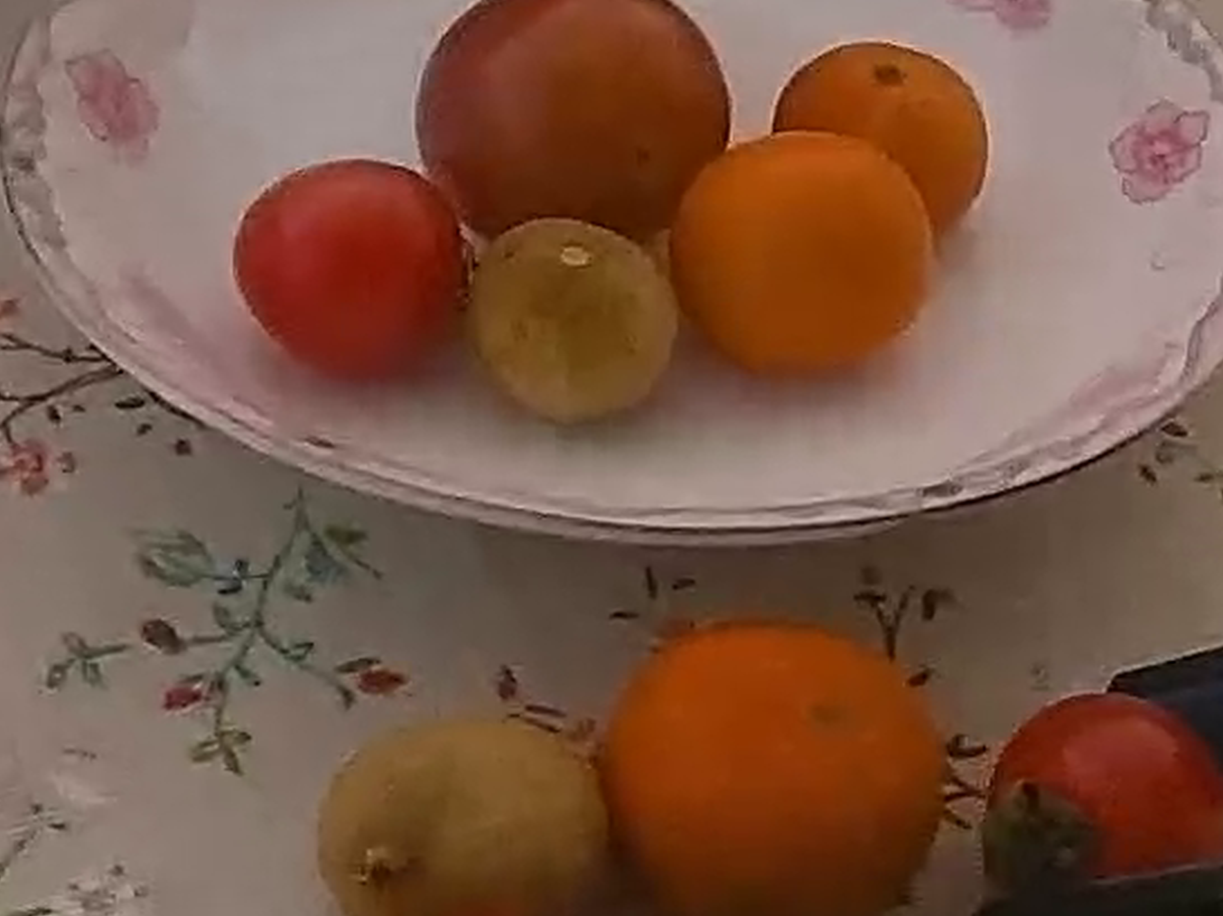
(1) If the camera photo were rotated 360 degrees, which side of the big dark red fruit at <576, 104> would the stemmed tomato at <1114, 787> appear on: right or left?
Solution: right
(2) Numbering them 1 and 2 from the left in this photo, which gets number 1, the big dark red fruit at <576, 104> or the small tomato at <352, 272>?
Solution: the small tomato
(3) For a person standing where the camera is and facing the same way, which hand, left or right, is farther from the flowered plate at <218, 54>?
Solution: right
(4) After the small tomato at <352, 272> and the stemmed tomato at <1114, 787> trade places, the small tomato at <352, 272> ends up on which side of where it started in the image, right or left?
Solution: right
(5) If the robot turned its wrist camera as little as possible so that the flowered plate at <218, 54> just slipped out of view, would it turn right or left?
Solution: right
